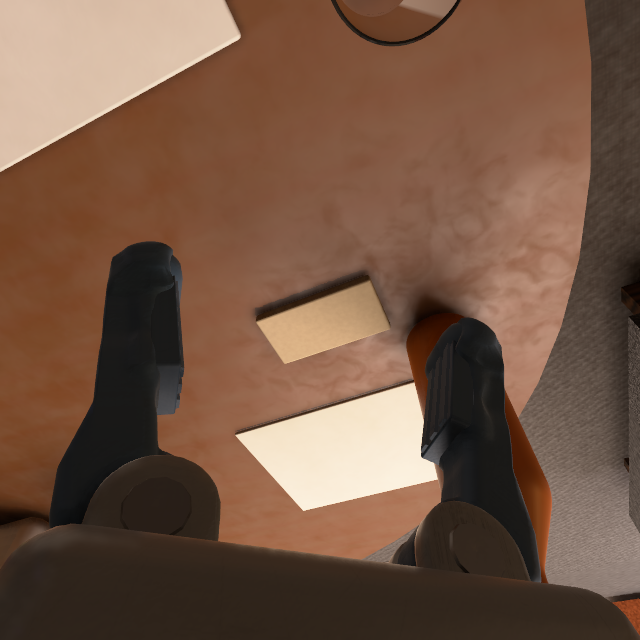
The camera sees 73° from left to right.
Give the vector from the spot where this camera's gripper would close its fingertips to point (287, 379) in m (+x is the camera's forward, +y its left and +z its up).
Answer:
(0.404, 0.038, -0.075)

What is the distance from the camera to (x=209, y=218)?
15.66 inches

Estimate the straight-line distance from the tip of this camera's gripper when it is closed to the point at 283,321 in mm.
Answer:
336

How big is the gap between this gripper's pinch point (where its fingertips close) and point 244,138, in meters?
0.28

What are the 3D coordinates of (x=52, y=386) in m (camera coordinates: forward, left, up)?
(0.534, 0.332, -0.083)

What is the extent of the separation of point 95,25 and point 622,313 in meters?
1.62

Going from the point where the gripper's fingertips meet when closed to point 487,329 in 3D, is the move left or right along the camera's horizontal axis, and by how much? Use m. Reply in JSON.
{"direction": "right", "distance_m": 0.047}

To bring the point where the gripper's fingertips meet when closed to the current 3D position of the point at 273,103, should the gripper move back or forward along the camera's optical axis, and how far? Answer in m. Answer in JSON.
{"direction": "forward", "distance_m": 0.216}

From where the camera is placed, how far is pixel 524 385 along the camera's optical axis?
0.54 meters

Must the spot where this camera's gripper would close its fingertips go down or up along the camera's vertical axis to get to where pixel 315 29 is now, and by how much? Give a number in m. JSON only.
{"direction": "up", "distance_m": 0.206}

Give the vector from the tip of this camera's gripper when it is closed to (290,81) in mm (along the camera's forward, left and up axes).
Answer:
(206, 21, 180)

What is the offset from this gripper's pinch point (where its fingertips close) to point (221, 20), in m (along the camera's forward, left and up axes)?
(0.178, 0.067, 0.207)

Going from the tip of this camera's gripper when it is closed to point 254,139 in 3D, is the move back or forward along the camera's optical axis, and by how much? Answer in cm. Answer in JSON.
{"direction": "forward", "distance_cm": 23.2}

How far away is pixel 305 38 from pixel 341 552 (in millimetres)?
815

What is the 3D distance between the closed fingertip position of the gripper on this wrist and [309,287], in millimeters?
323

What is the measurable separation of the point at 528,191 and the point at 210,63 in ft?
0.94

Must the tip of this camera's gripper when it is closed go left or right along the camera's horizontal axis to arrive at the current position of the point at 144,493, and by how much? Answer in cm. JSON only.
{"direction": "left", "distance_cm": 2.3}

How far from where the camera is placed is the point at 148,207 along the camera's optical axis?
0.39 metres

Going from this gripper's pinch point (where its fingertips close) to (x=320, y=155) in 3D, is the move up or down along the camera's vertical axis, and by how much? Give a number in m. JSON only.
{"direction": "up", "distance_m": 0.136}

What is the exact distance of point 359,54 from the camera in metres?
0.32
